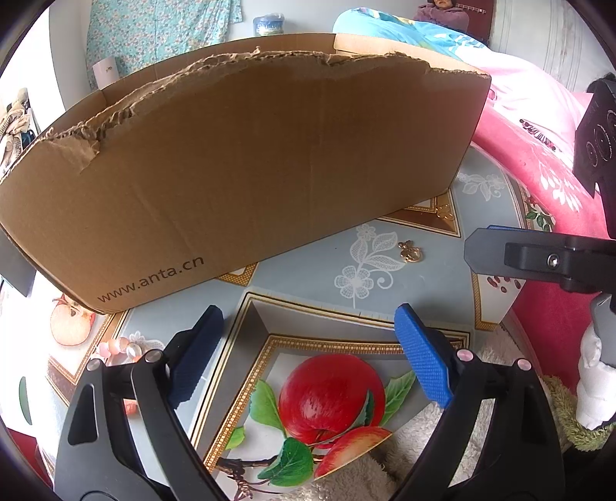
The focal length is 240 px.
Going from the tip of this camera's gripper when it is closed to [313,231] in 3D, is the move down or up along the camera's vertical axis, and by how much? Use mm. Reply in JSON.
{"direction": "up", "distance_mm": 43}

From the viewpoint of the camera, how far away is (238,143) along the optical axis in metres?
0.078

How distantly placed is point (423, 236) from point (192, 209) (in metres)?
0.145

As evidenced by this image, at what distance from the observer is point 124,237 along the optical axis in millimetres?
82

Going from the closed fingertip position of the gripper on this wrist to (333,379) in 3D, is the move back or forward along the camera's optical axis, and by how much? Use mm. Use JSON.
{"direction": "back", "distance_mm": 31}

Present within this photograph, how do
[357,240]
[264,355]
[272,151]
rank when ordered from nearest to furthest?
[272,151], [264,355], [357,240]

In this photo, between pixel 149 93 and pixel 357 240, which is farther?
pixel 357 240

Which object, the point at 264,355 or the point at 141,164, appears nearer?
the point at 141,164

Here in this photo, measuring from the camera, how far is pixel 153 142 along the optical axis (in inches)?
2.39

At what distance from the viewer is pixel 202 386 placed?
0.312 feet

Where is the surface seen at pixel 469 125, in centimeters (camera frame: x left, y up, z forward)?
(-11.5, 8.6, 12.5)

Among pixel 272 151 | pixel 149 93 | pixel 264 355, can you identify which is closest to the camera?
pixel 149 93

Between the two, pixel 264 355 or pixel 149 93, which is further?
pixel 264 355

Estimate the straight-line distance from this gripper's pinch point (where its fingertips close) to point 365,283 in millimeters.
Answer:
35

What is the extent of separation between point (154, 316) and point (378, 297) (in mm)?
134

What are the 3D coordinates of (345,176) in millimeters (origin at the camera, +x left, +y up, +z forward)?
(-18, 35, 117)

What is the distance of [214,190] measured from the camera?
89mm

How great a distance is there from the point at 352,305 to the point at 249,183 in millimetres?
82

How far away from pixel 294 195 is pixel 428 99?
0.088 meters

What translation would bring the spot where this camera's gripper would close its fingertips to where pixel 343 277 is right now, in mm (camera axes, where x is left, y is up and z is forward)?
(-20, 16, 5)

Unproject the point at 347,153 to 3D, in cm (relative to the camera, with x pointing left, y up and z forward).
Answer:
(-1.8, 4.3, 10.5)

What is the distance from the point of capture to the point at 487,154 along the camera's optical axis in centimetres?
21.3

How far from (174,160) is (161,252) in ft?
0.165

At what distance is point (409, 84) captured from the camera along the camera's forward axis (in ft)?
0.276

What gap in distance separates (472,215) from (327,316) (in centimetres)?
15.4

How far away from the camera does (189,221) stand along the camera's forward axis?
0.095 meters

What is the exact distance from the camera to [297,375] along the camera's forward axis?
101 millimetres
